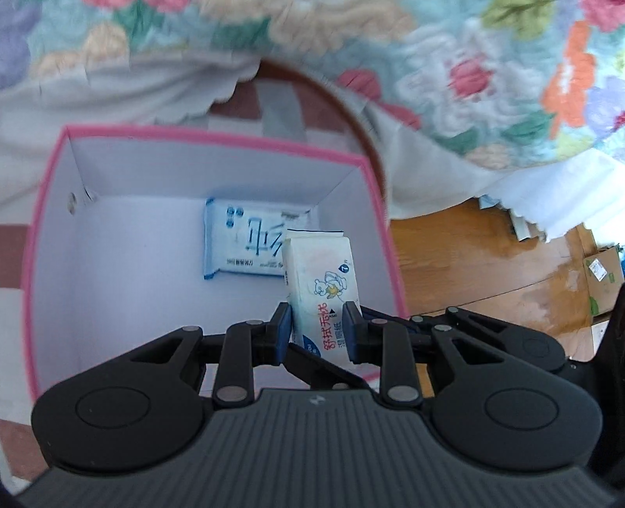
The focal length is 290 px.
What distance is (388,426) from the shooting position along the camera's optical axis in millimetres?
49

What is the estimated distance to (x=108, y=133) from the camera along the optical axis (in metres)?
0.172

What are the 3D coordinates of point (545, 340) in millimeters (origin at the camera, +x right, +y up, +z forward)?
(135, -58, 125)

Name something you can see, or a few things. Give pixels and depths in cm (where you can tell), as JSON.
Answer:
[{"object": "blue pack", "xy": [250, 242], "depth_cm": 29.1}, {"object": "open pink box", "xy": [51, 188]}]

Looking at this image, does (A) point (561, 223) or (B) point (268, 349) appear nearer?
(B) point (268, 349)

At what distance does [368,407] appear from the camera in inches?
2.17

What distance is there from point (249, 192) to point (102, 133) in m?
0.167

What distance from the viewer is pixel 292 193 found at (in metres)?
0.322

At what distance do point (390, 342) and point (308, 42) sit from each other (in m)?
0.236

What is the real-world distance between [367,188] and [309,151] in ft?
0.223

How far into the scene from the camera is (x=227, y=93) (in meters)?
0.279

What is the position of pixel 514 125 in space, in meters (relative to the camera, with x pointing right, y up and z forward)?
(0.209, 0.122, 0.236)

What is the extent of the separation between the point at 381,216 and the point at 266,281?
5.18 inches

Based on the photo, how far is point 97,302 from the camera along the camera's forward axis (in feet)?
0.696

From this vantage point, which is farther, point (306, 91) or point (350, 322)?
point (306, 91)

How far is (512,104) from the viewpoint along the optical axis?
212 millimetres

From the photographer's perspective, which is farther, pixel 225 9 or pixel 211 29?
pixel 211 29

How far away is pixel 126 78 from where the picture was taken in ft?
0.689
